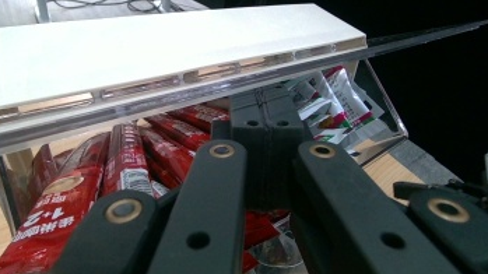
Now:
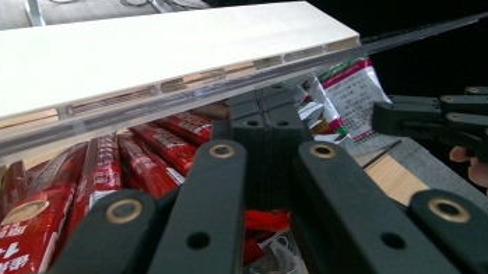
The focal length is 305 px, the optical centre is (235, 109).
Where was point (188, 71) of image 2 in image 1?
[206, 64]
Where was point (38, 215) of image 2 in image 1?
[76, 187]
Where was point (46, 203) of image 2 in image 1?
[81, 178]
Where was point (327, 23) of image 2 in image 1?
[335, 24]
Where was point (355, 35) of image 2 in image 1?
[362, 36]
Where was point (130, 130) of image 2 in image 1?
[149, 121]
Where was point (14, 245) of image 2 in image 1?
[59, 209]
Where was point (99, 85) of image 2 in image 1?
[128, 74]
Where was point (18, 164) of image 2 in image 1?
[46, 150]
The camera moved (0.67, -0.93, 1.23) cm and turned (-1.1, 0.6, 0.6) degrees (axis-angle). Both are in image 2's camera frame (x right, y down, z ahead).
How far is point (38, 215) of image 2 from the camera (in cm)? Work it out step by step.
Same point in image 1: (76, 187)
Lens distortion: small
With the camera's turn undone = (76, 187) rotated by (1.1, -0.6, -0.6) degrees = (73, 183)
Shift in x = 73 − 38 = 35 px
Pixels from centre = 73 − 235 = -162 px
Depth = (focal length × move right − pixels from centre × move ahead) / shift = (305 × 0.67 − (-162) × 1.23) / 35 = (204.35 − (-199.26)) / 35 = 403.61 / 35 = 11.5 cm
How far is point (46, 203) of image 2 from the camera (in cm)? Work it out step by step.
Same point in image 1: (81, 178)
Lens distortion: small
With the camera's turn undone = (81, 178) rotated by (1.1, -0.6, -0.6) degrees = (78, 174)
Shift in x = 78 − 46 = 32 px
Pixels from centre = 78 − 235 = -157 px
Depth = (focal length × move right − pixels from centre × move ahead) / shift = (305 × 0.67 − (-157) × 1.23) / 32 = (204.35 − (-193.11)) / 32 = 397.46 / 32 = 12.4 cm
